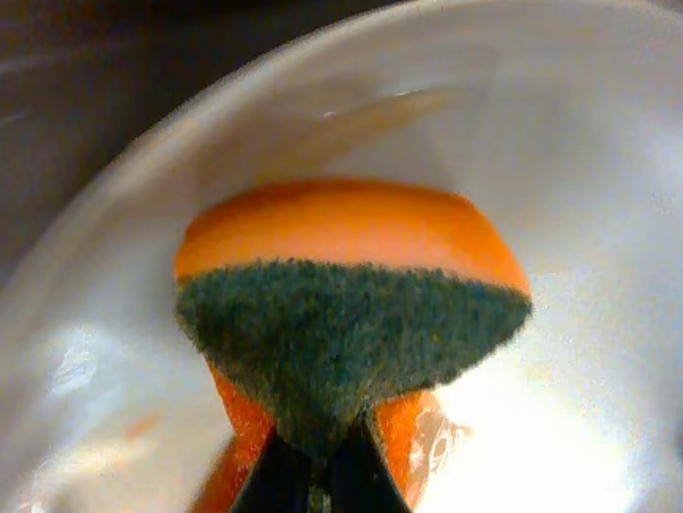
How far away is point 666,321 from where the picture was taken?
0.138m

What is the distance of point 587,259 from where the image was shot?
0.402 feet

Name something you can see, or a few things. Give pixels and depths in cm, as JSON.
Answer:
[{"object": "sponge", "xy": [347, 319], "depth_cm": 7.9}, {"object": "plate", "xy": [608, 234], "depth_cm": 12.2}]

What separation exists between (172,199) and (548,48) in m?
0.078

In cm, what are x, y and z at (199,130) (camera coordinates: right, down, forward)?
(-2.4, -2.1, 8.6)

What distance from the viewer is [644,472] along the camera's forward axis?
5.99 inches

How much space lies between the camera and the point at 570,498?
0.492ft

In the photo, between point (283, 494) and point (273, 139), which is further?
point (273, 139)

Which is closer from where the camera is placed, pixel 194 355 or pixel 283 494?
pixel 283 494

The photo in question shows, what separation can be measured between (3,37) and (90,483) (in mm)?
83

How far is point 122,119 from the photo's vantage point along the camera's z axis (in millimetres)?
82

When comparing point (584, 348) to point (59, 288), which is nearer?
point (59, 288)

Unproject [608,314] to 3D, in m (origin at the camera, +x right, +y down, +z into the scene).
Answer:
(0.067, 0.015, 0.131)

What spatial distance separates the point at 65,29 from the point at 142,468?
0.082 m

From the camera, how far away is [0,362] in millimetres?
87

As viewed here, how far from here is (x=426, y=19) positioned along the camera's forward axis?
0.302ft

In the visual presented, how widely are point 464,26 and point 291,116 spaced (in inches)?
1.44

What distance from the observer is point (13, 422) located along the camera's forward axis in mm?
92
